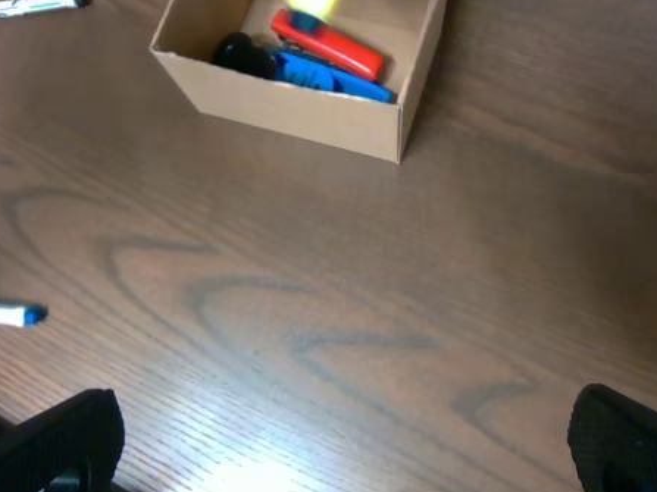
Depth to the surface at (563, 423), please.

34.9cm.

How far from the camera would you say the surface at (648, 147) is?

38.7cm.

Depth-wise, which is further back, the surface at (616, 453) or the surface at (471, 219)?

The surface at (471, 219).

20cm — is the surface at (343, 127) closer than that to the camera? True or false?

False.

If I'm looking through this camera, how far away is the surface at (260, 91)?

35.1cm.

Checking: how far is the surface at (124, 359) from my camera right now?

40.1cm.

